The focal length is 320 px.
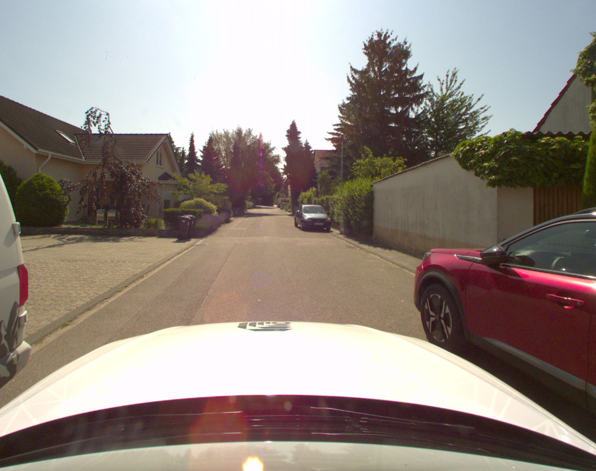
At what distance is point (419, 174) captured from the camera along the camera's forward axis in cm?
926

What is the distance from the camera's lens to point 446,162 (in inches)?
310

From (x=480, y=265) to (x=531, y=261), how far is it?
1.34ft

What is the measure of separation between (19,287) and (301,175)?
1638 inches

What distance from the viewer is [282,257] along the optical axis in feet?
29.0

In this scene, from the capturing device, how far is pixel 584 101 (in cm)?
917

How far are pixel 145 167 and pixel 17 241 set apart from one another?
814 inches

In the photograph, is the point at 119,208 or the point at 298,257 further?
the point at 119,208

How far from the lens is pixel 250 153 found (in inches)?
1617

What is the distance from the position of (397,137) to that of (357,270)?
2524 cm

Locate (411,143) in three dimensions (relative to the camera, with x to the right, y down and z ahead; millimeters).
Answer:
(10535, -8637, 31391)

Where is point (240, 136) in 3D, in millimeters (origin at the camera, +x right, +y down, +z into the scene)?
(-7620, -12744, 40706)

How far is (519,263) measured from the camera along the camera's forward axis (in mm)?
2837

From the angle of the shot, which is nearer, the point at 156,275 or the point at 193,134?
the point at 156,275

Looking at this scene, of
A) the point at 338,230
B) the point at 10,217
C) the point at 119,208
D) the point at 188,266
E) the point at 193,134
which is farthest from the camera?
the point at 193,134

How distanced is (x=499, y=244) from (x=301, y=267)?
482 centimetres

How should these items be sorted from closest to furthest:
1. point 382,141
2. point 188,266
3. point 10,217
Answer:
point 10,217
point 188,266
point 382,141

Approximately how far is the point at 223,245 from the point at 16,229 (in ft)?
30.6

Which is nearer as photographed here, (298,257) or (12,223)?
(12,223)

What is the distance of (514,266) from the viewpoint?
2851 millimetres

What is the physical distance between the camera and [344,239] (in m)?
14.0

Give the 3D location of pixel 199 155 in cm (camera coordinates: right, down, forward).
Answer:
(-1147, -910, 3559)

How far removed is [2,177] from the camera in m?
1.97
